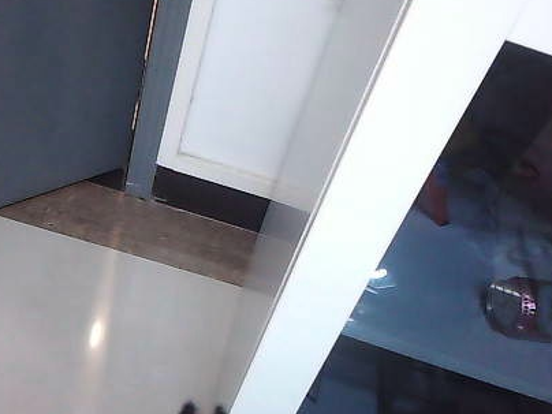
(1) Going by depth from the camera, is the can at 545,310 the nearer one relative to the surface at 4,186?
(A) No (B) Yes
Solution: (B)
(2) I need the depth offset of the surface at 8,213 relative to the surface at 510,293, please.
(A) 570 mm (B) 1825 mm (C) 1238 mm (D) 840 mm
Solution: (A)
(3) Which lies at a shorter distance from the camera: the surface at 495,336 or the surface at 212,205?
(A) the surface at 212,205 (B) the surface at 495,336
Solution: (B)
(4) What depth does the camera see the surface at 49,269 at?
(A) 1183 mm (B) 1954 mm
Solution: (A)
